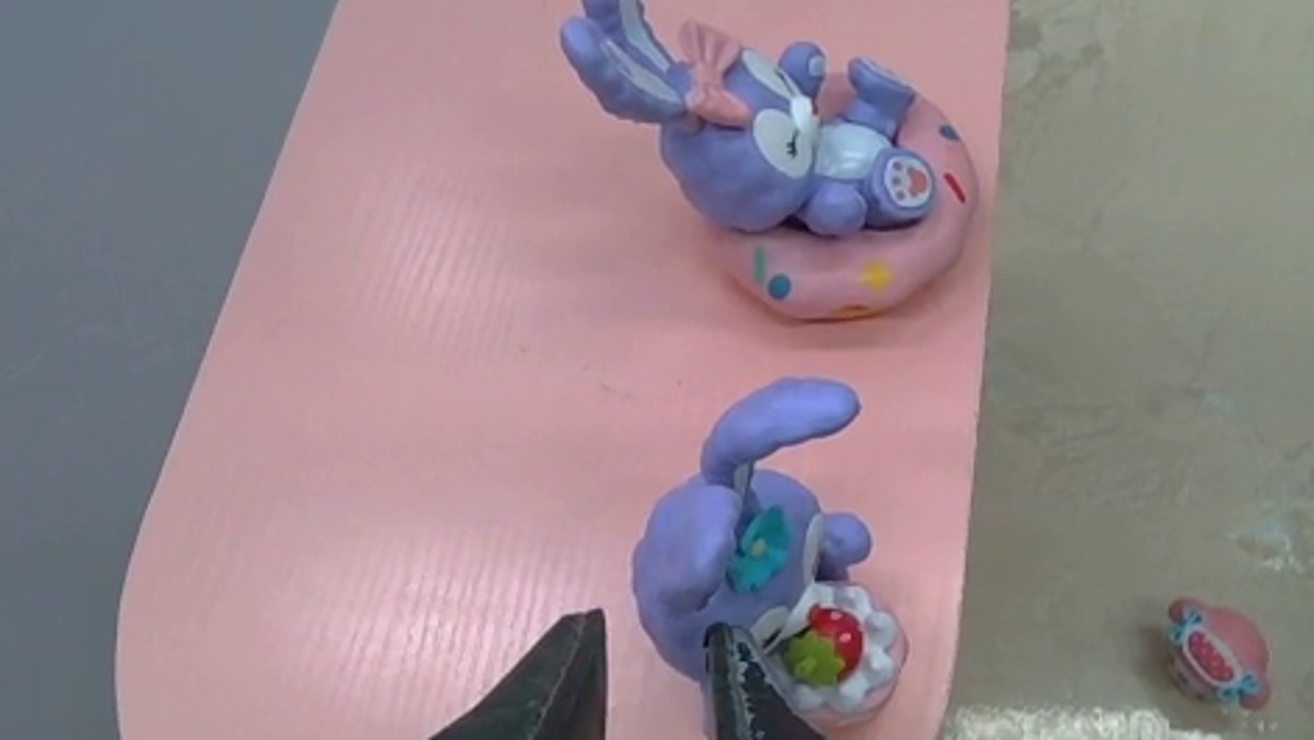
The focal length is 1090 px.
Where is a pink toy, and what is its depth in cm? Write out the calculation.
Location: (1220, 652)
Edge pixels: (1208, 700), (1230, 611)
Size in the image = √((1230 − 1208)² + (700 − 611)²) = 92 px
True size ≈ 4.3 cm
Distance from the camera = focal length × true size ÷ size in the image = 1090 × 4.3 ÷ 92 = 50.9 cm
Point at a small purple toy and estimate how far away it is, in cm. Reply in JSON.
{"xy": [743, 548], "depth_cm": 16.0}
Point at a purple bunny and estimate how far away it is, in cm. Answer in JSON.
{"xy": [749, 154], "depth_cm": 20.5}
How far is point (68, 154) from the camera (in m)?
0.455
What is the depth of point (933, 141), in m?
0.235
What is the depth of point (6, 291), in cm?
41.9
